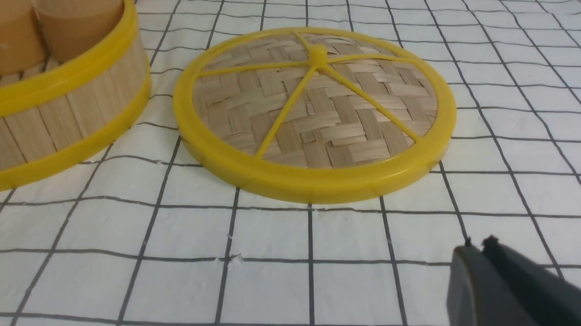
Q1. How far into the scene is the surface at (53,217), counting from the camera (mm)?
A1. About 277 mm

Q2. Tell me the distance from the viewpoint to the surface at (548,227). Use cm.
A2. About 27.3 cm

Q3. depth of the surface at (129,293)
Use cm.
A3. About 23.9 cm

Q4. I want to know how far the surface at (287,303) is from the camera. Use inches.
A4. About 9.2 in

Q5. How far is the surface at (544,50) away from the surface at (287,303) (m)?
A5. About 0.380 m

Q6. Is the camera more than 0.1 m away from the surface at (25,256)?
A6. Yes

